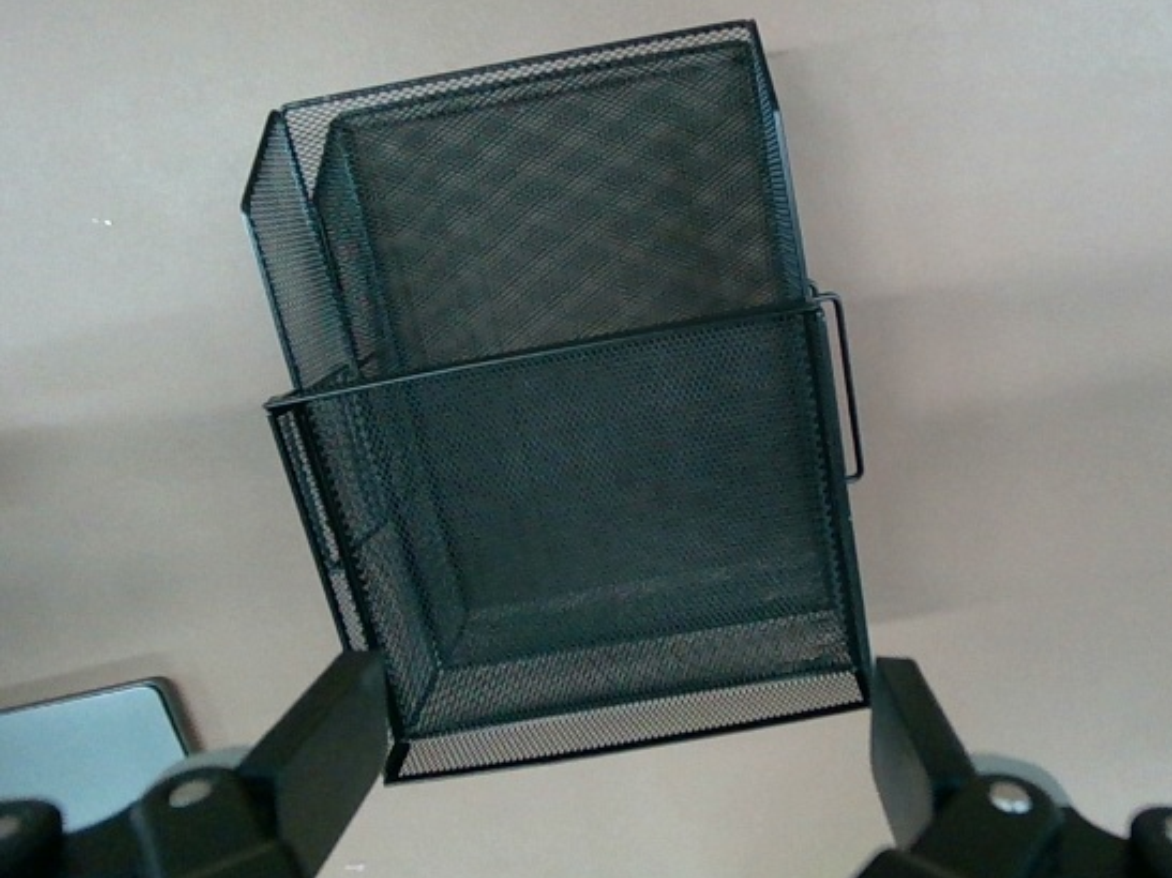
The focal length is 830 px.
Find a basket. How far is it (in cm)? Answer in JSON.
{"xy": [560, 425], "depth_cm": 52.0}
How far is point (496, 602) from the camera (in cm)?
54.6
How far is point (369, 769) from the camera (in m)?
0.143
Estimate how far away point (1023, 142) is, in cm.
48.8
